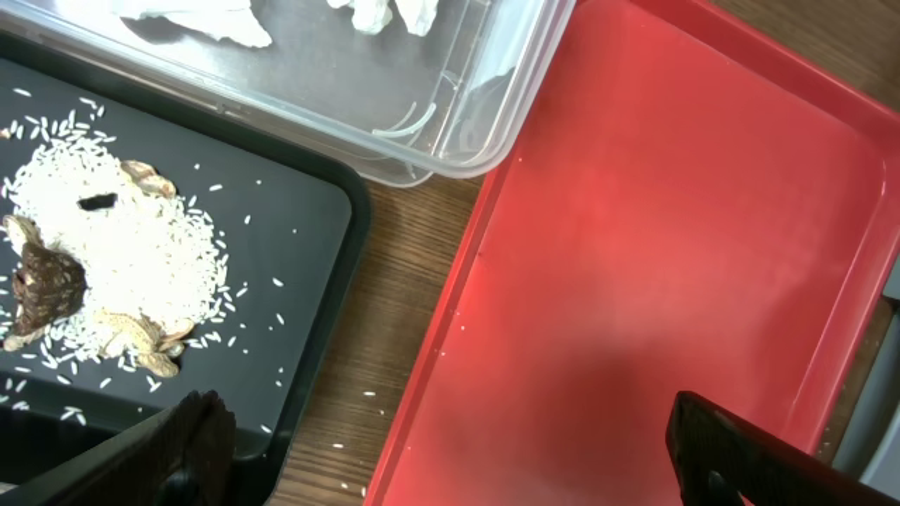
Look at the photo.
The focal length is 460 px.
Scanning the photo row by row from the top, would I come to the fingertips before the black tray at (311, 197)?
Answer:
No.
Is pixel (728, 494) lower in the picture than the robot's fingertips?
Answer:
Yes.
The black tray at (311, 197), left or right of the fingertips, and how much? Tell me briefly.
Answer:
For the black tray at (311, 197): 7.6 cm left.
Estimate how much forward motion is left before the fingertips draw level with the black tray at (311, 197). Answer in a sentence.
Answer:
That'd be 16.7 cm.
